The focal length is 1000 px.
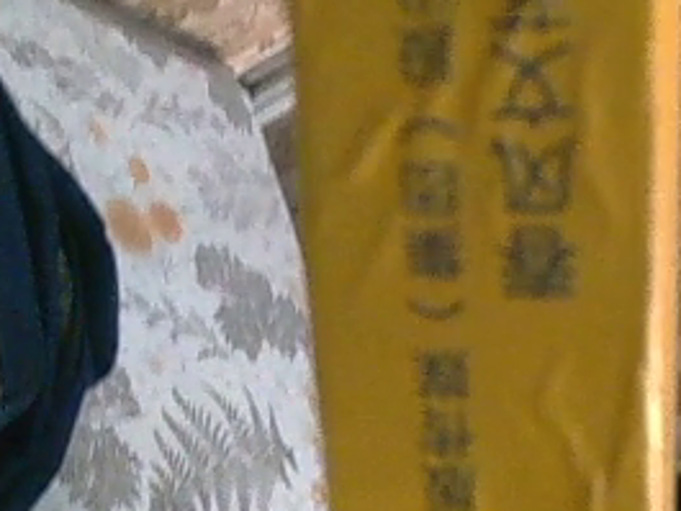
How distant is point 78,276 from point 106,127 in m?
0.22

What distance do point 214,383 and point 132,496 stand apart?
0.401 ft

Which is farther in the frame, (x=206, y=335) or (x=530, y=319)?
(x=206, y=335)

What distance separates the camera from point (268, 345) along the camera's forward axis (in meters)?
0.74

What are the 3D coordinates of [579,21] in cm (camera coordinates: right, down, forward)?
(1.0, -1.0, 4.3)

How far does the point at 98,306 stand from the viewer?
49.5 centimetres

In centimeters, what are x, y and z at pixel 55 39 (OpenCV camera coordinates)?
(-18.1, -13.9, 69.0)

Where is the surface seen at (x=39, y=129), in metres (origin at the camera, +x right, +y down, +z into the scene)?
(-0.175, -0.074, 0.631)

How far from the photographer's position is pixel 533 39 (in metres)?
0.04

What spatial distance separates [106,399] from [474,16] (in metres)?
0.55

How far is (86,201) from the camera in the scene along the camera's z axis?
51.7 cm

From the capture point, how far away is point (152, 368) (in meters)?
0.61

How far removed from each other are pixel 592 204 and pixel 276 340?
712mm

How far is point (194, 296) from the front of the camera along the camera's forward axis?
68.6 cm

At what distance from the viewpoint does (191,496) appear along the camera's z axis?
1.938ft

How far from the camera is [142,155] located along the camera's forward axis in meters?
0.71

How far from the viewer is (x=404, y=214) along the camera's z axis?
4.6 centimetres

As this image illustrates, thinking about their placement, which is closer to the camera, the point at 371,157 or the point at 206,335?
the point at 371,157

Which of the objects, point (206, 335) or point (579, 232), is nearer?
point (579, 232)
